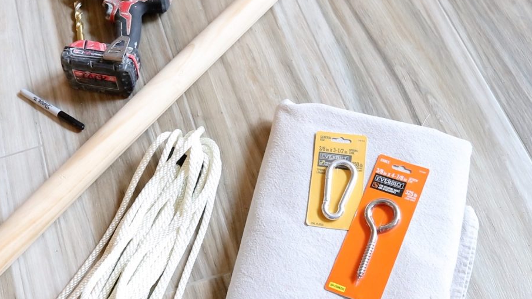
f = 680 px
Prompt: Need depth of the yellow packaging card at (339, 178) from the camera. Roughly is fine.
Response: Close to 1.04 metres.

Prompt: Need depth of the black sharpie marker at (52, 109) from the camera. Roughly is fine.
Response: Close to 1.14 metres.

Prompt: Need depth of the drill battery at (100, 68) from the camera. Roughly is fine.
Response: Close to 1.10 metres.

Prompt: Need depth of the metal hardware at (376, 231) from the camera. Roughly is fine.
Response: Close to 1.00 metres.

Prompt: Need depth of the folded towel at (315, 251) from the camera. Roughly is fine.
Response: Close to 1.00 metres.

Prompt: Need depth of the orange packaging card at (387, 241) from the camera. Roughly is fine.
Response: Close to 1.00 metres.

